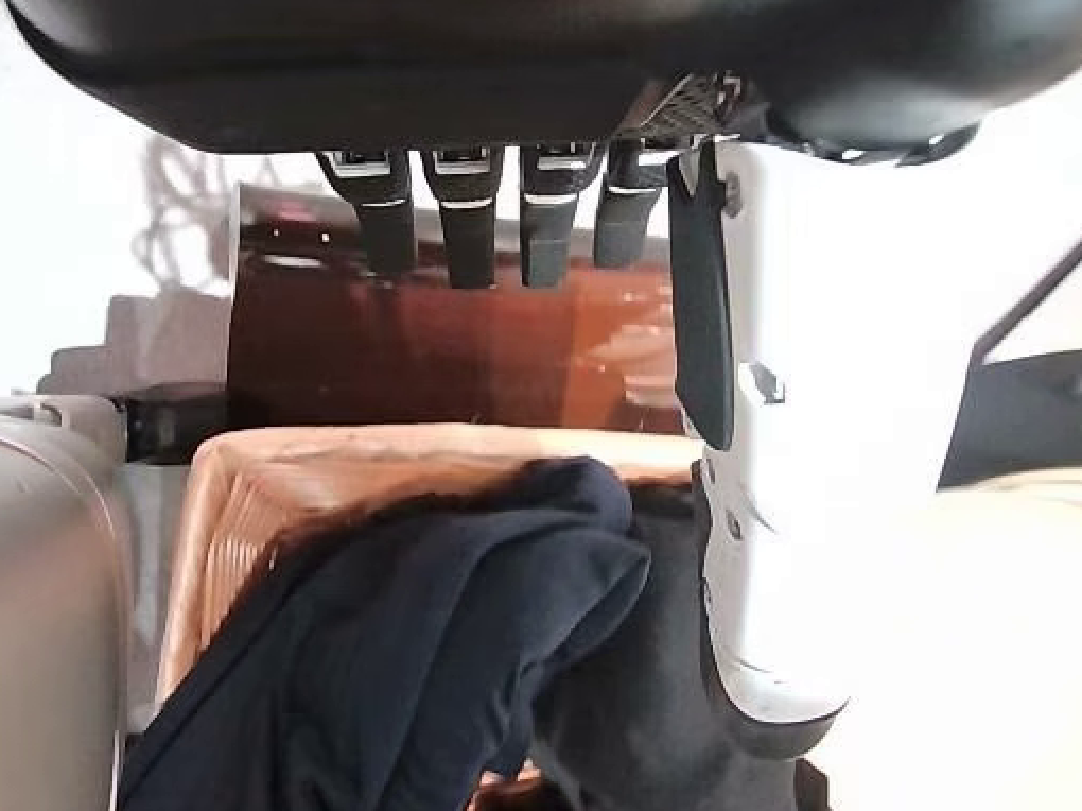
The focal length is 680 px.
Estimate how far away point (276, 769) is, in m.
0.204
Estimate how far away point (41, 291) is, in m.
0.446
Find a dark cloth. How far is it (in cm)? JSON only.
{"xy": [374, 674], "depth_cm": 20.6}
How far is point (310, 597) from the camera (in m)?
0.232
